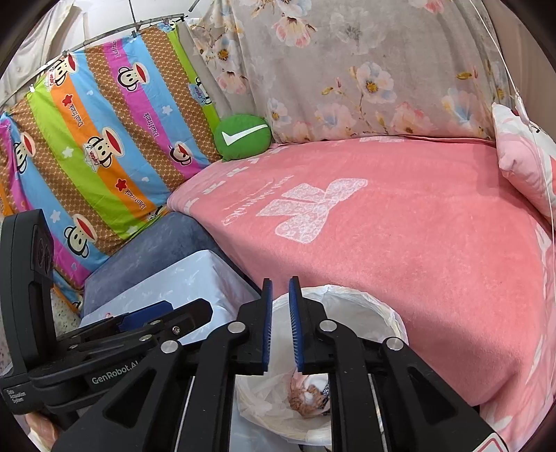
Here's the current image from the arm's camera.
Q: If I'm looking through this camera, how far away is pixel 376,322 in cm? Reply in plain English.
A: 29.2 centimeters, roughly.
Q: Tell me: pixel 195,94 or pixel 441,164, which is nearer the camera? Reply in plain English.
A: Looks like pixel 441,164.
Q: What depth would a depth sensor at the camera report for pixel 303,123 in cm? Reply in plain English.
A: Around 100.2 centimeters.
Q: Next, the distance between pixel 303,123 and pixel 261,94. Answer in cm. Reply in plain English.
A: Roughly 29.3 centimeters.
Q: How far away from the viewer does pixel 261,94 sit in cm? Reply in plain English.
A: Pixel 261,94 sits about 99.3 centimeters away.
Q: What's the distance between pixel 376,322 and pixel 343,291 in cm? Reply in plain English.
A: Estimated: 7.5 centimeters.
